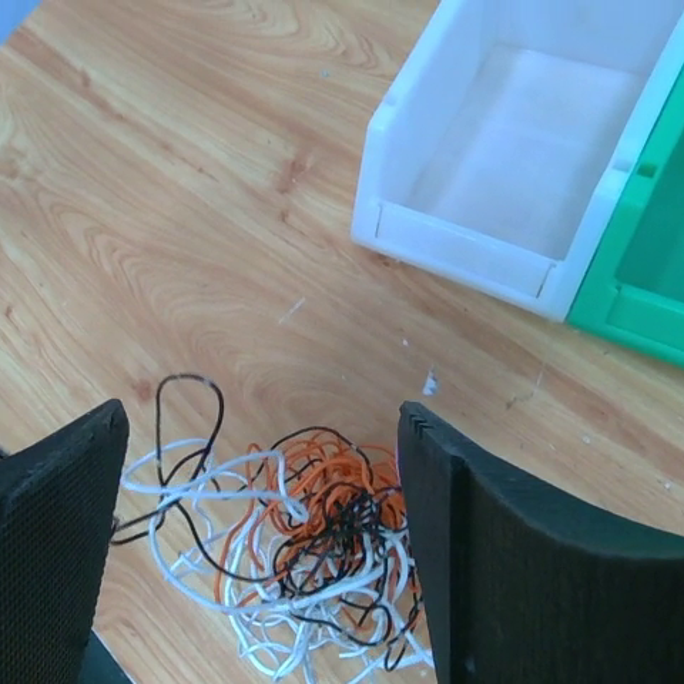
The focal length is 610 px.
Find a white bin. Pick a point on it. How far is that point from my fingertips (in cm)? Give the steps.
Where the fingertips would meet: at (263, 419), depth ≈ 14.9 cm
White bin: at (530, 89), depth ≈ 37.2 cm
Ahead = object depth − fingertip depth = 37.2 − 14.9 = 22.3 cm
Right of the fingertips ≈ 15.4 cm
Down from the fingertips ≈ -17.2 cm
Total distance = √(ahead² + right² + down²) = √(22.3² + 15.4² + (-17.2)²) = 32.1 cm
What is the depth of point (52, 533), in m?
0.098
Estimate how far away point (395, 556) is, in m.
0.303
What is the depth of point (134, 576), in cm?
34.5
